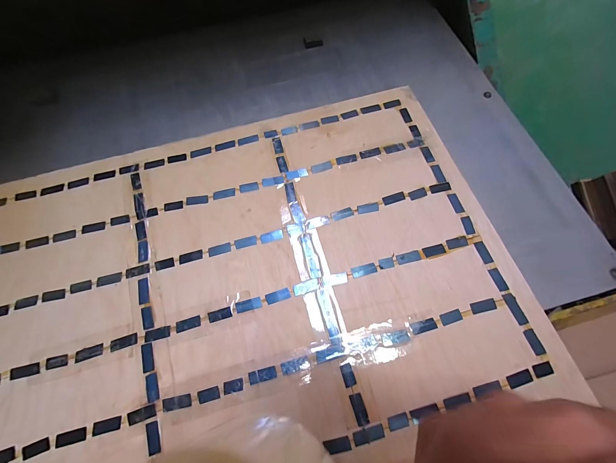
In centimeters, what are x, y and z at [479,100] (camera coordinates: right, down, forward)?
(37.4, -28.5, 59.5)

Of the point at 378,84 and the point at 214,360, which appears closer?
the point at 214,360

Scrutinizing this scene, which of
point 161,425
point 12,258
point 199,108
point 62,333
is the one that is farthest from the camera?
point 199,108

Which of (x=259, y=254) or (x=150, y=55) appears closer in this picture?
(x=259, y=254)

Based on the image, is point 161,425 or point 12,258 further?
point 12,258

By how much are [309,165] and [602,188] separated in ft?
5.391

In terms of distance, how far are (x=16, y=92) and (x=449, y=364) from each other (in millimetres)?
1005

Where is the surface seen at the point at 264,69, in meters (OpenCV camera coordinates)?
(-0.102, -0.380, 0.638)

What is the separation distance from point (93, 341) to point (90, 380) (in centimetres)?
5.2

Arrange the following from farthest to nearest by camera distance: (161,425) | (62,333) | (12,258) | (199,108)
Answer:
(199,108), (12,258), (62,333), (161,425)

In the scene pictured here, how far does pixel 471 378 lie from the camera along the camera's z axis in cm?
36.8

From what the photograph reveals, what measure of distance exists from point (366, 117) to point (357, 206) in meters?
0.200

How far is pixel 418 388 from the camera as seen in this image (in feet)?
1.213

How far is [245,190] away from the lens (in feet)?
1.597

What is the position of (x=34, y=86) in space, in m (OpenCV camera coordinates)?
(-0.620, -0.328, 0.618)

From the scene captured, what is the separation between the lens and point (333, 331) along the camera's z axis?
396mm

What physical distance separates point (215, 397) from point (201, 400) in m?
0.019

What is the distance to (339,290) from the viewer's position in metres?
0.417

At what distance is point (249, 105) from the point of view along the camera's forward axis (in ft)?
1.972

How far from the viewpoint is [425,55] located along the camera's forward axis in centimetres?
63.3

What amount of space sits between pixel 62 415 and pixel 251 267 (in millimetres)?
312

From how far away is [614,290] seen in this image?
44.5 cm

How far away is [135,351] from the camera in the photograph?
393 mm
